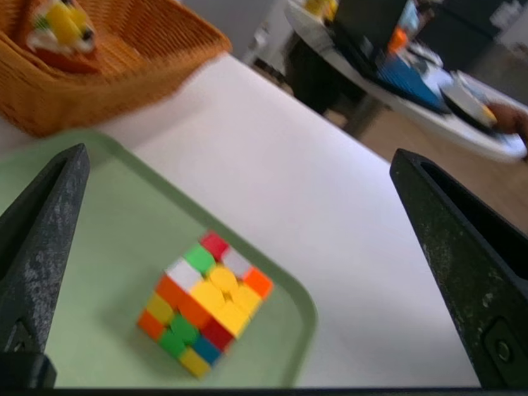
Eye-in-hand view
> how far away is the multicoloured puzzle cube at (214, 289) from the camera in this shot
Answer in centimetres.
Approximately 24.3 centimetres.
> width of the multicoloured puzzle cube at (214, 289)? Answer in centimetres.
Probably around 7.7 centimetres.
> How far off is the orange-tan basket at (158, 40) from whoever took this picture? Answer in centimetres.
53.2 centimetres.
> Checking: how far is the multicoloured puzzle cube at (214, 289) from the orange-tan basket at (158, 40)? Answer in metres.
Looks like 0.382 metres.
